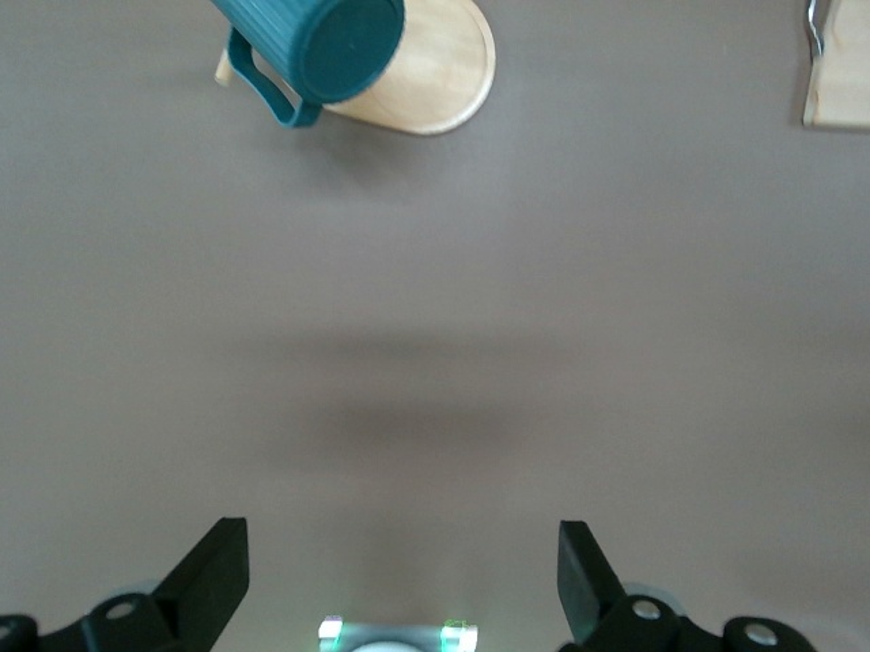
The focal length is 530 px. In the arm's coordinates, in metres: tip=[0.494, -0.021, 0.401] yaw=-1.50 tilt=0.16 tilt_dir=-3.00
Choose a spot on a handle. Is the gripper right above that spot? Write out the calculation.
Handle: pixel (303, 114)
Going straight down, the gripper lands at: (424, 295)
Gap right in the picture ≈ -0.089 m
Gap up in the picture ≈ 0.165 m
Picture right, in the arm's axes = (cos(yaw), sin(yaw)) = (cos(-1.50), sin(-1.50)) = (0.071, -0.997)
Picture up, in the arm's axes = (-sin(yaw), cos(yaw)) = (0.997, 0.071)
Move = gap right * picture right + gap up * picture up = -0.089 * (0.071, -0.997) + 0.165 * (0.997, 0.071) = (0.158, 0.100) m
Goal = tip + move = (0.494, -0.021) + (0.158, 0.100) = (0.652, 0.079) m
Length of the move = sqrt(0.158^2 + 0.100^2) = 0.187 m
Lined up (within 0.02 m)? 0.187 >= 0.02, so no
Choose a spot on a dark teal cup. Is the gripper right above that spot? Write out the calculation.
Dark teal cup: pixel (328, 48)
Going straight down, the gripper lands at: (424, 295)
Gap right in the picture ≈ -0.050 m
Gap up in the picture ≈ 0.187 m
Picture right, in the arm's axes = (cos(yaw), sin(yaw)) = (cos(-1.50), sin(-1.50)) = (0.071, -0.997)
Picture up, in the arm's axes = (-sin(yaw), cos(yaw)) = (0.997, 0.071)
Move = gap right * picture right + gap up * picture up = -0.050 * (0.071, -0.997) + 0.187 * (0.997, 0.071) = (0.183, 0.063) m
Goal = tip + move = (0.494, -0.021) + (0.183, 0.063) = (0.677, 0.042) m
Length of the move = sqrt(0.183^2 + 0.063^2) = 0.194 m
Lined up (within 0.02 m)? 0.194 >= 0.02, so no
